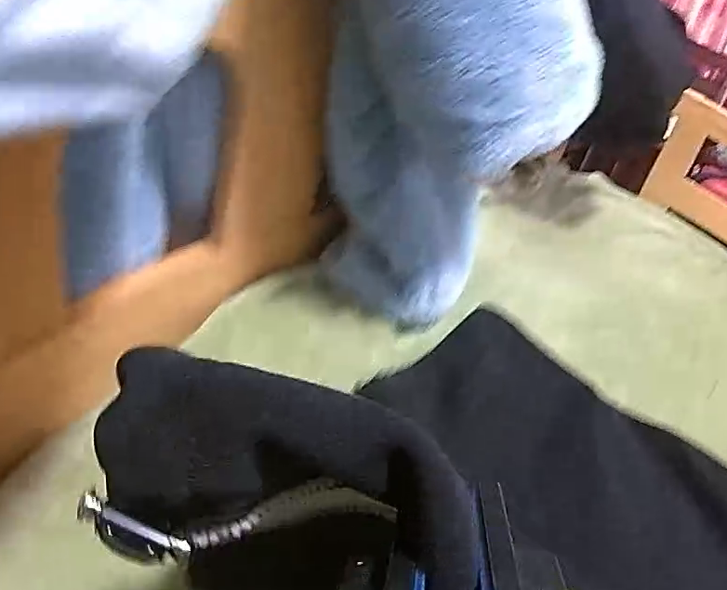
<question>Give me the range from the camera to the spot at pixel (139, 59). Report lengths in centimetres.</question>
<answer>12.1cm</answer>
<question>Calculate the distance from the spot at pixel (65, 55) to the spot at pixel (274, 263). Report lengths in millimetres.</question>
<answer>406mm</answer>
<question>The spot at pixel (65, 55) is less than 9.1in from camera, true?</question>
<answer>yes</answer>
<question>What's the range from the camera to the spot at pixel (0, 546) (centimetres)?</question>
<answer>24.1cm</answer>
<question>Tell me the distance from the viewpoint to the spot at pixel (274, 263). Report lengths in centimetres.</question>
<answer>50.2cm</answer>
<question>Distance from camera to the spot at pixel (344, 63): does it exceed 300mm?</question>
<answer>yes</answer>
